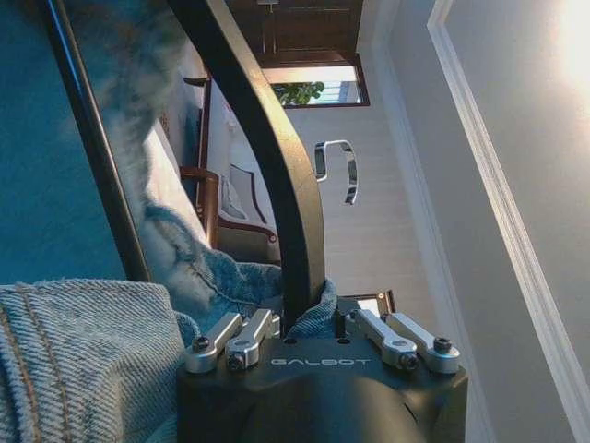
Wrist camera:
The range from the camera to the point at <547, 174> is 2310 millimeters.
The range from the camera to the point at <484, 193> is 2811 millimeters.
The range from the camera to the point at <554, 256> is 2285 millimeters.
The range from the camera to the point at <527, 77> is 2430 millimeters.
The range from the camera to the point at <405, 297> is 3359 millimeters.
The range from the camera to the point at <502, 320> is 2661 millimeters.
